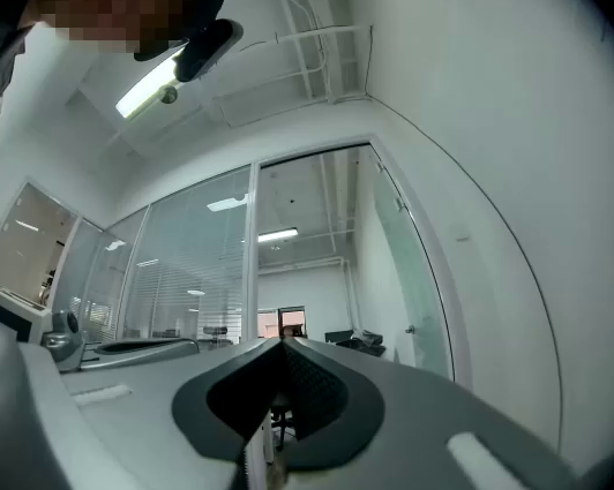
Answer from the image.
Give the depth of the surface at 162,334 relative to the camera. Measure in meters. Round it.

The depth is 0.91 m.

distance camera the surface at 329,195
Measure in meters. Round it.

I'd say 3.54 m.

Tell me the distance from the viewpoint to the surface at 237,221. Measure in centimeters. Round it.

The depth is 117 cm.

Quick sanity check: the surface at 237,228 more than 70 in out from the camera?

no

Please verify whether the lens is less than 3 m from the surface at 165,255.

yes

